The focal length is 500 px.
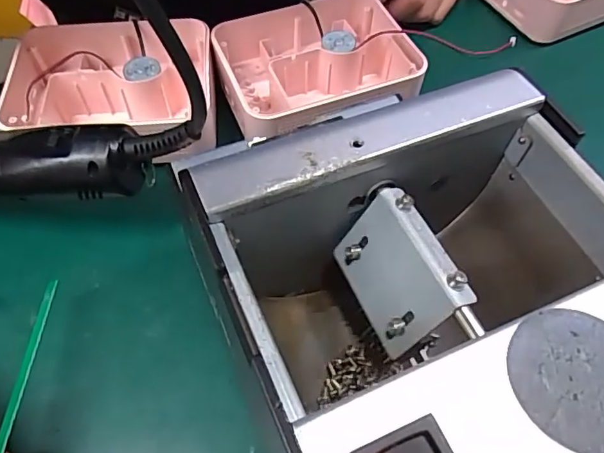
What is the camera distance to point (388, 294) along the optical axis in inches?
6.65

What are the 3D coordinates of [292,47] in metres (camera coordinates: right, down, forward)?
(-0.008, -0.138, 0.384)

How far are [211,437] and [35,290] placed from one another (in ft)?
0.431

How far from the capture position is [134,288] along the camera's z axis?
28.6 centimetres

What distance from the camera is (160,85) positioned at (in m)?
0.323

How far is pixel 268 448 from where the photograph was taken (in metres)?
0.247

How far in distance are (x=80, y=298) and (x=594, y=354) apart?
0.824 feet

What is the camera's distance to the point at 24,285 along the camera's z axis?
285 mm

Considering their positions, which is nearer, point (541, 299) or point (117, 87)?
point (541, 299)

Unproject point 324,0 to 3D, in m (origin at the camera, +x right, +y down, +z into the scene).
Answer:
(0.016, -0.168, 0.371)

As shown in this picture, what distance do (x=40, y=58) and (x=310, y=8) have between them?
0.629 ft

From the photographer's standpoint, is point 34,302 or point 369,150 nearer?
point 369,150

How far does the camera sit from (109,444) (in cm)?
24.7

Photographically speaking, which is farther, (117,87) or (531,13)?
(531,13)

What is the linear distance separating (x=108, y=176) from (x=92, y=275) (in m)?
0.076

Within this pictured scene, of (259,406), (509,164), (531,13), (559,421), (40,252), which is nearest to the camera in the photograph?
(559,421)

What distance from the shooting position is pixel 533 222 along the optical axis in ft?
0.629

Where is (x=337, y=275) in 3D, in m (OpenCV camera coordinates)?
(0.014, 0.019, 0.201)

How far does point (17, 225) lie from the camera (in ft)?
0.987

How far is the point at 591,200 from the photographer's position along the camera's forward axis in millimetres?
174

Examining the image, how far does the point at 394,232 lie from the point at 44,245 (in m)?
0.224

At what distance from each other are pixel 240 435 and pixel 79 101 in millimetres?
237

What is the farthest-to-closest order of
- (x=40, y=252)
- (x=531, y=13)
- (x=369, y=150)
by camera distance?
(x=531, y=13), (x=40, y=252), (x=369, y=150)
